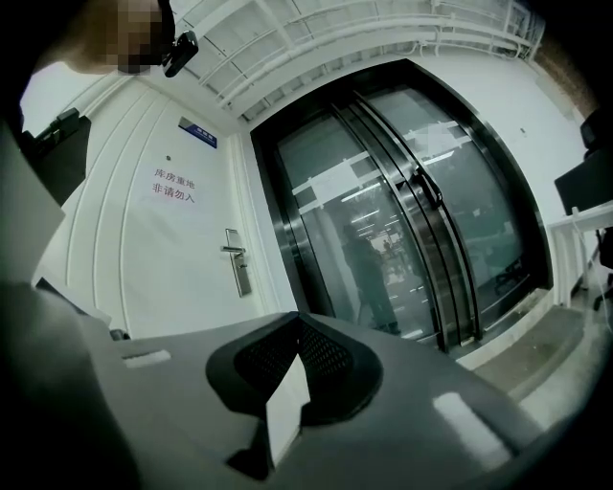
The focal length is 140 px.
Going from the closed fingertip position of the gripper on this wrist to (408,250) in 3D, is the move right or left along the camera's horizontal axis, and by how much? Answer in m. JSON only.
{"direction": "right", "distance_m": 0.639}

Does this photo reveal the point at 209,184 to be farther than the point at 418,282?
No

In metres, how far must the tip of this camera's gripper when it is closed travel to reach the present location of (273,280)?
0.73

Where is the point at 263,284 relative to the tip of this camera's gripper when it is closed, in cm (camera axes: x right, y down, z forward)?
(-20.4, 16.7, 59.1)

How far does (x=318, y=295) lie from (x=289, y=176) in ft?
3.21

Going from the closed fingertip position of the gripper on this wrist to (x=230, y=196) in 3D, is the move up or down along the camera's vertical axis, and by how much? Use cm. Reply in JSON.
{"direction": "up", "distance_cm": 31.4}

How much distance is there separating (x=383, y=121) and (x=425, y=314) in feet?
4.48

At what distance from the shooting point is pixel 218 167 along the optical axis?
738 mm

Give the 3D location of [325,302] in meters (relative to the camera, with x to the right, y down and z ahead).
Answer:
(0.136, 0.424, 0.941)

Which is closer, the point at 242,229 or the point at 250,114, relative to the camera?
the point at 242,229

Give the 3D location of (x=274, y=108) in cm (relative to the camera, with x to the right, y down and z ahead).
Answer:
(-33.2, -142.8, 120.0)

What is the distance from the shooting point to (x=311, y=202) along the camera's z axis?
3.473 feet

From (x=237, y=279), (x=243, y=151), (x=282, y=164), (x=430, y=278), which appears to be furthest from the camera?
(x=282, y=164)

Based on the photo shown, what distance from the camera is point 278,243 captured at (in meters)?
0.99

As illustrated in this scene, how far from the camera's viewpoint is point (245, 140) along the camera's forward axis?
3.762 ft

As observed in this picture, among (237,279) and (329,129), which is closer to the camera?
(237,279)

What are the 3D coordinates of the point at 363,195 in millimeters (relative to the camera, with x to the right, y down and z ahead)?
(393, -310, 910)

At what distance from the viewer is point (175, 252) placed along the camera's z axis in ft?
1.32

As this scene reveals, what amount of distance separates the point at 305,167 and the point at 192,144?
821 millimetres

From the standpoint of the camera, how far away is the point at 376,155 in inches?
34.35

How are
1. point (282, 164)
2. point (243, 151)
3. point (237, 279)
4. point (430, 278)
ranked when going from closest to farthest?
point (237, 279), point (430, 278), point (243, 151), point (282, 164)

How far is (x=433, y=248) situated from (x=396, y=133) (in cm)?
80.7

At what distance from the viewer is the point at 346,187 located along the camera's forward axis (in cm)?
96.2

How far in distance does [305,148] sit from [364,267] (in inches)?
42.60

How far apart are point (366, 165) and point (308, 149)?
0.52m

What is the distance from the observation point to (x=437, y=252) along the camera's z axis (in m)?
0.69

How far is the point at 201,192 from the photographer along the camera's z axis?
1.906ft
